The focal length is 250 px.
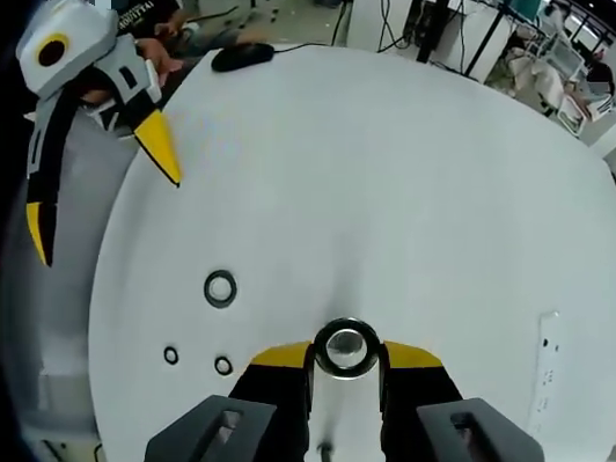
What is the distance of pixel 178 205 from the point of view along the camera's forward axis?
24.7 centimetres

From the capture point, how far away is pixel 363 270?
0.709 feet

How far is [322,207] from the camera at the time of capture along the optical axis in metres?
0.24

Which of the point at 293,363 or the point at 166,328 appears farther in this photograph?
the point at 166,328

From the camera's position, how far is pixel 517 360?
0.17 meters

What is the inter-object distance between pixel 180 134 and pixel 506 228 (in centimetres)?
43.8

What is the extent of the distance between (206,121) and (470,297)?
383 mm

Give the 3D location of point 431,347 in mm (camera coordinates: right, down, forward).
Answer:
(111, 108, 187)

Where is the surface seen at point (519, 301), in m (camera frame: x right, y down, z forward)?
(0.237, 0.081, 0.193)

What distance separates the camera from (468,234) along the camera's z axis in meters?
0.22

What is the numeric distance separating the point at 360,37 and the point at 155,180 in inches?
61.37

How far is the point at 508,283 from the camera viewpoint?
20.2 cm

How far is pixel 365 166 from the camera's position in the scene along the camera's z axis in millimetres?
256

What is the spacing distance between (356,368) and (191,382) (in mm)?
169

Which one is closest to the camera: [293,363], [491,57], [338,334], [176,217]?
[293,363]

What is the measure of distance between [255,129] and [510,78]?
6.762 feet

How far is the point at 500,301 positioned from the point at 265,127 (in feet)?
1.11

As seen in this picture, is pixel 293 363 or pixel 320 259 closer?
pixel 293 363

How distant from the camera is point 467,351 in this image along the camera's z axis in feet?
0.59

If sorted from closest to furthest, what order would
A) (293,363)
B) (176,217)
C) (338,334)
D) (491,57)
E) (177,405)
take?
1. (293,363)
2. (338,334)
3. (177,405)
4. (176,217)
5. (491,57)

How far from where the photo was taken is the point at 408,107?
29.3 cm

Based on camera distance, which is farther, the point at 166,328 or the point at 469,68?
the point at 469,68

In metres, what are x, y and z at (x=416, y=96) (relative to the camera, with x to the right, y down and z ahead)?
(0.155, -0.204, 0.303)
